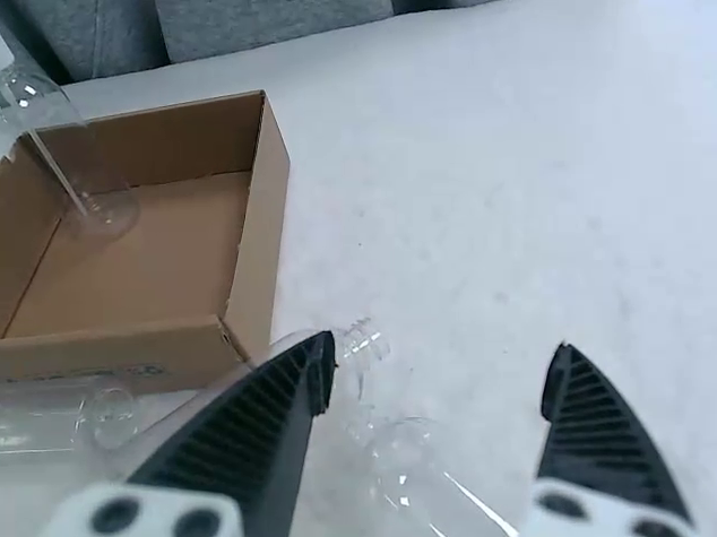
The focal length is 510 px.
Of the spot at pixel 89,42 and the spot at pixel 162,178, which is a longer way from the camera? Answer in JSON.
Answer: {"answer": "spot at pixel 89,42"}
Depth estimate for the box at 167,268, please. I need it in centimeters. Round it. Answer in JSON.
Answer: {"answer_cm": 29}
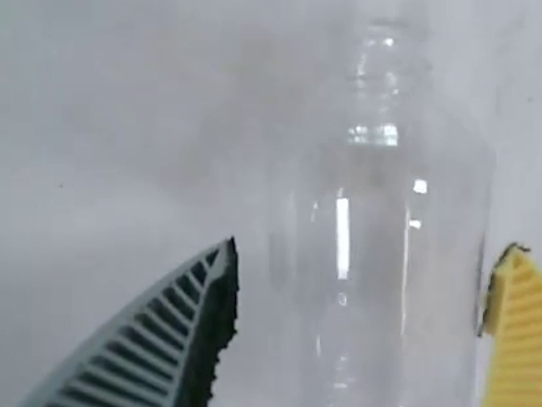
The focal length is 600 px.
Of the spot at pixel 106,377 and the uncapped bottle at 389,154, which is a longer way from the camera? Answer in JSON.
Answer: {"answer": "uncapped bottle at 389,154"}
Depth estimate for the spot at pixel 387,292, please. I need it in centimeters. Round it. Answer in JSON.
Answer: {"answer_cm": 14}
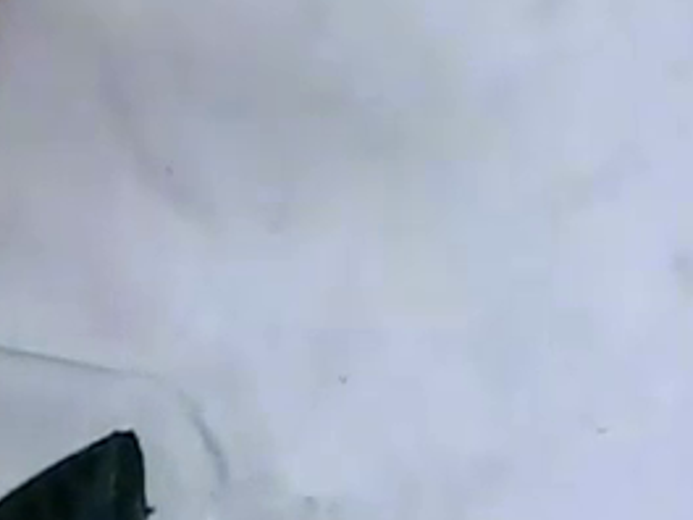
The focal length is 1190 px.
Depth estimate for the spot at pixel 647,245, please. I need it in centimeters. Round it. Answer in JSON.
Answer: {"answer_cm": 19}
